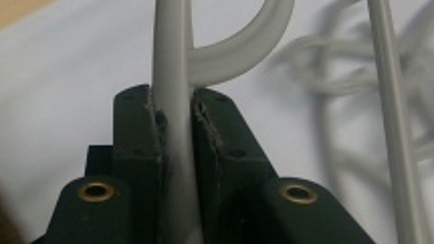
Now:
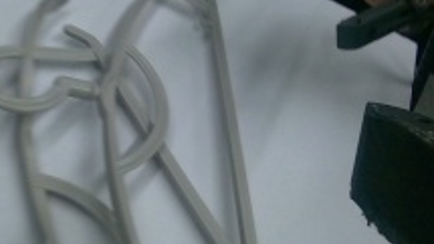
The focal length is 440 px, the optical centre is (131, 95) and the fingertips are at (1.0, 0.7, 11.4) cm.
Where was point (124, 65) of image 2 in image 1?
[419, 63]
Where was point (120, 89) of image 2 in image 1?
[414, 86]
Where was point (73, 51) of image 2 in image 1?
[367, 46]
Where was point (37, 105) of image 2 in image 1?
[338, 89]
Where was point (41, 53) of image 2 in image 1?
[338, 45]
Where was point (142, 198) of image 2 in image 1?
[429, 183]
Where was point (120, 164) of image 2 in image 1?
[413, 150]
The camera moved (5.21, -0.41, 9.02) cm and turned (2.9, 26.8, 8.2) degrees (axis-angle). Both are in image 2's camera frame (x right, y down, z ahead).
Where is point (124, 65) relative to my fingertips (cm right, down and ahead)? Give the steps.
Match in image 1: (419, 63)
Lens distortion: small
With the camera's turn undone = (419, 63) rotated by (-2.9, -26.8, -8.2) degrees = (176, 68)
Shift in x = 176 - 124 = 52 px
Pixels from centre = 176 - 131 = 45 px
Depth = (focal length * move right - pixels from centre * move ahead) / shift = (440 * 5.21 - 45 * 9.02) / 52 = (2292.4 - 405.9) / 52 = 1886.5 / 52 = 36.3 cm
Right of the camera = (x - centre x) * depth / focal length = (124 - 131) * 36.3 / 440 = -0.6 cm
Down from the camera = (y - centre y) * depth / focal length = (65 - 95) * 36.3 / 440 = -2.5 cm
From the fingertips = (right, down, depth) - fingertips = (-0.6, -2.5, 36.3) - (1.0, 0.7, 11.4) = (-1.6, -3.2, 24.9) cm
If I closed now, would that point be between the fingertips? no
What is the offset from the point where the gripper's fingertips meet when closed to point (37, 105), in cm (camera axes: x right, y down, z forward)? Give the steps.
Match in image 1: (338, 89)
Lens distortion: small
With the camera's turn undone = (338, 89) rotated by (-2.9, -26.8, -8.2) degrees = (118, 98)
Shift in x = 118 - 37 = 81 px
Pixels from centre = 118 - 131 = -13 px
Depth = (focal length * move right - pixels from centre * move ahead) / shift = (440 * 5.21 - (-13) * 9.02) / 81 = (2292.4 - (-117.26)) / 81 = 2409.66 / 81 = 29.7 cm
Right of the camera = (x - centre x) * depth / focal length = (37 - 131) * 29.7 / 440 = -6.3 cm
Down from the camera = (y - centre y) * depth / focal length = (105 - 95) * 29.7 / 440 = 0.7 cm
From the fingertips = (right, down, depth) - fingertips = (-6.3, 0.7, 29.7) - (1.0, 0.7, 11.4) = (-7.3, 0.0, 18.3) cm
If I closed now, would that point be between the fingertips? no
